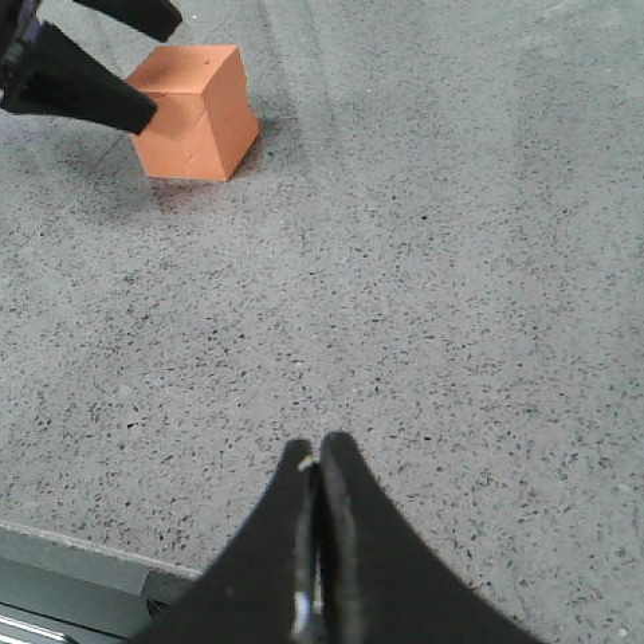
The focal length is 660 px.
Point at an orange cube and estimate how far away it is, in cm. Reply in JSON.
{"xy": [200, 134], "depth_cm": 40.5}
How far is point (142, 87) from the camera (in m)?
0.40
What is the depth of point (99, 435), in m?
0.29
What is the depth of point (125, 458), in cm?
28.4
